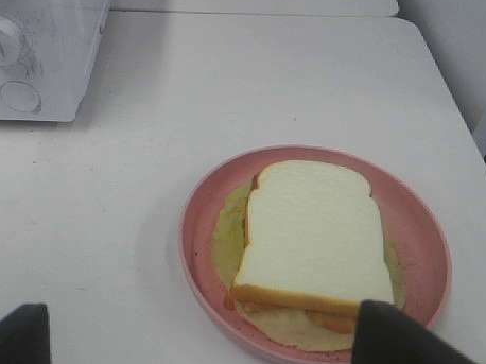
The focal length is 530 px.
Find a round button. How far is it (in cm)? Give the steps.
Position in the image: (19, 96)
Endpoints: (1, 97), (39, 97)
Size in pixels = 39 − 1 = 38 px
Actual size ≈ 3.6 cm
Depth = focal length × actual size ÷ size in pixels = 530 × 3.6 ÷ 38 = 50.2 cm
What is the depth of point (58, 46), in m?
0.458
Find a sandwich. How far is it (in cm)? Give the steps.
Position in the image: (302, 248)
Endpoints: (268, 166), (338, 349)
Size in pixels = √((338 − 268)² + (349 − 166)²) = 196 px
Actual size ≈ 14.8 cm
Depth = focal length × actual size ÷ size in pixels = 530 × 14.8 ÷ 196 = 40.0 cm
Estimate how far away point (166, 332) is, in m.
0.382
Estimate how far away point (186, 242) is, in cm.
40.8
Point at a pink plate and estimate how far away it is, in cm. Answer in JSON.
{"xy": [420, 243], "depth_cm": 42.0}
